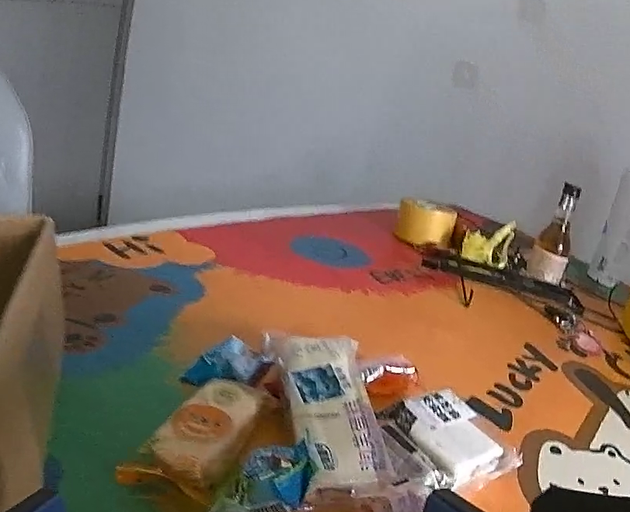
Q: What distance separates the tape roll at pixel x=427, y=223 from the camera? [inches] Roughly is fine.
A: 30 in
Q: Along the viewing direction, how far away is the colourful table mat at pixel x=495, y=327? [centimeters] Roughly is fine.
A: 57 cm
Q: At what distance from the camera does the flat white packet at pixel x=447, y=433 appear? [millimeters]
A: 326 mm
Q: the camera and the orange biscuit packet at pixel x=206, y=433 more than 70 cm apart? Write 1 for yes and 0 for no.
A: 0
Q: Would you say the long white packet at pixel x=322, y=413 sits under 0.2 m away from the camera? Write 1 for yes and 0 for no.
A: 0
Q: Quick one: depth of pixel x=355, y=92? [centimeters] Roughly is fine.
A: 134 cm
